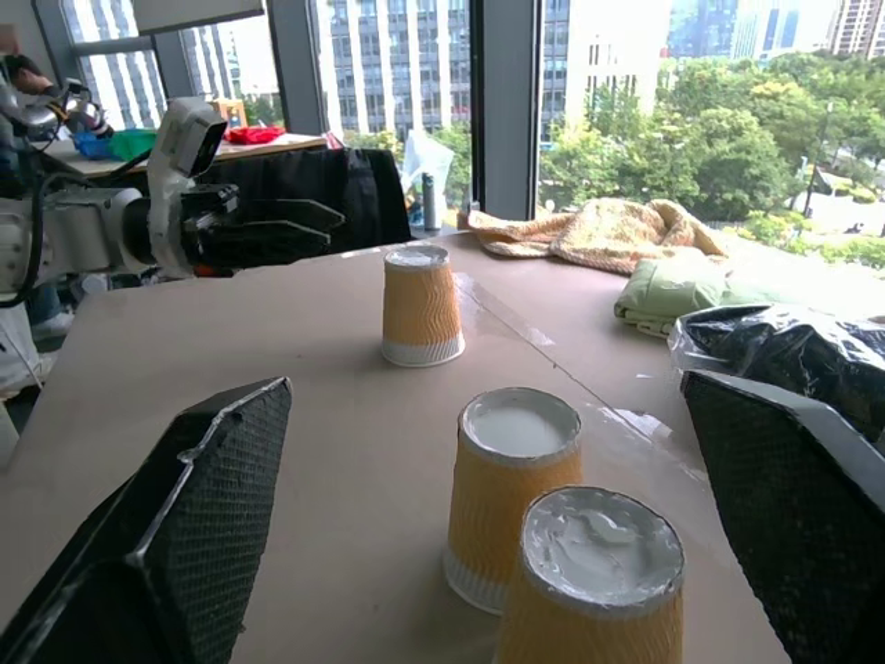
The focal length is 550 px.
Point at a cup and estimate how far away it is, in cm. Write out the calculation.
Location: (595, 595)
Edge pixels: (515, 575), (682, 575)
Span in the image = 682 - 515 = 167 px
Physical span ≈ 5.2 cm
Depth = focal length × physical span / span in the image = 550 × 5.2 / 167 = 17.1 cm
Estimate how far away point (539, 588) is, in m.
0.172
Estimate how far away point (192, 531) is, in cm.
6.4
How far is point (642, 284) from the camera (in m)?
0.500
